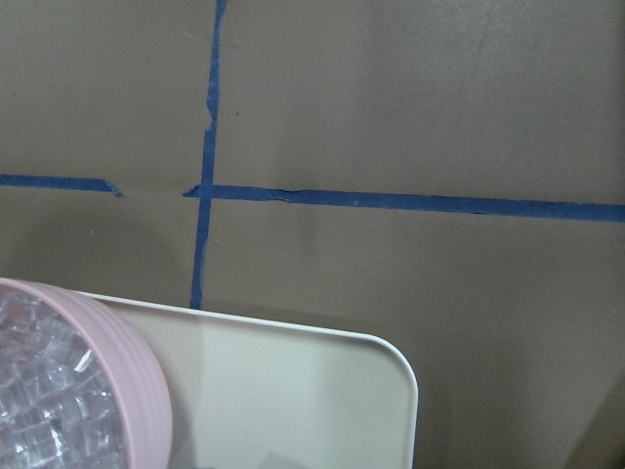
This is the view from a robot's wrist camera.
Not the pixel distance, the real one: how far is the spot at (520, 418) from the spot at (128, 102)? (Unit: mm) 358 mm
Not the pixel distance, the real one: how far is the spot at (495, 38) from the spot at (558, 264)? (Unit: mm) 144 mm
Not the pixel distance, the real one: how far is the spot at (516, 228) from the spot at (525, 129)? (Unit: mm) 60 mm
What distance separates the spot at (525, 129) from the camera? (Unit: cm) 27.5 cm
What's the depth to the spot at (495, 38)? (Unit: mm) 281 mm
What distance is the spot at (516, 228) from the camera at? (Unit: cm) 27.6 cm
